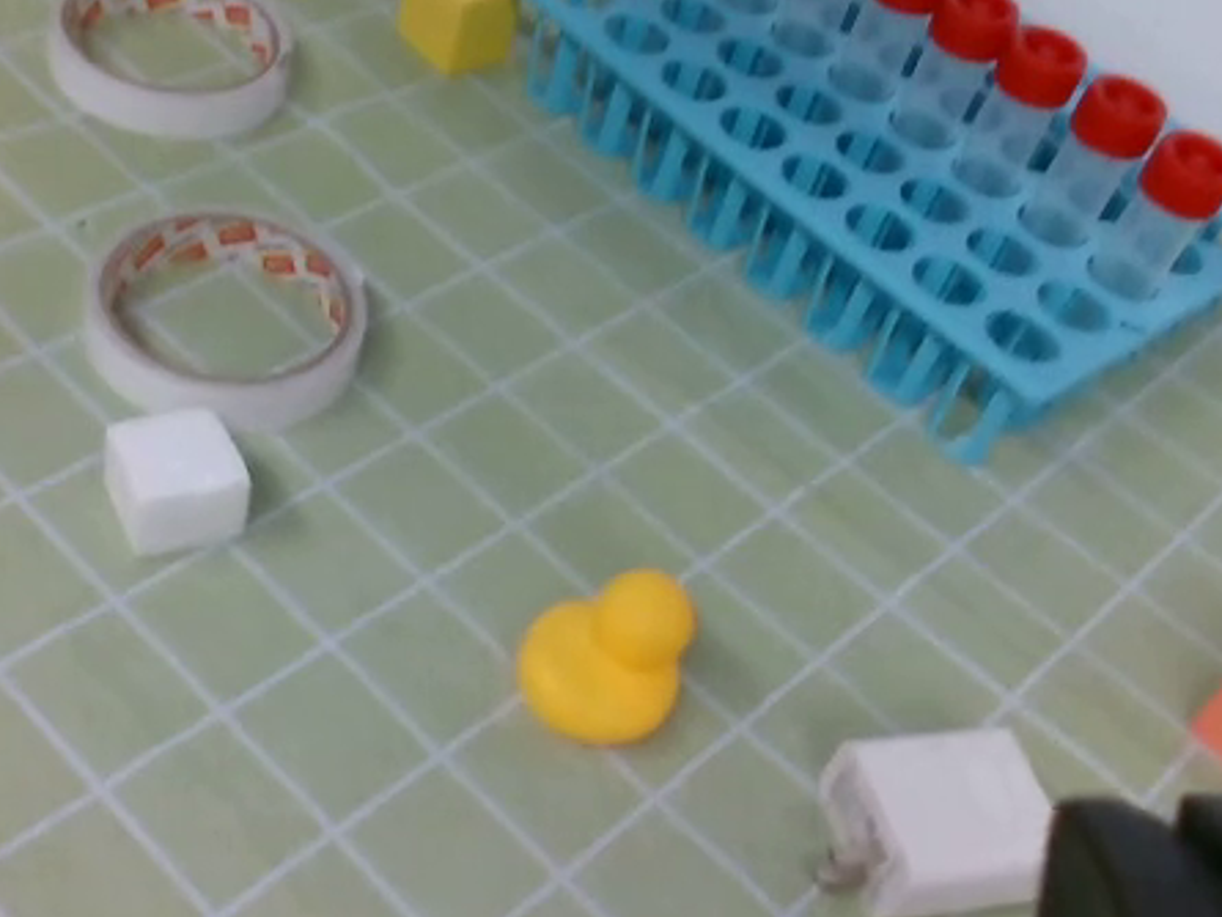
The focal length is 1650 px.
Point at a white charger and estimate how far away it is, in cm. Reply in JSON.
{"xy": [943, 816], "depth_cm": 45.4}
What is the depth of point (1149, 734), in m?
0.531
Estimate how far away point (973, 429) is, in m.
0.589
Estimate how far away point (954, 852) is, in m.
0.448
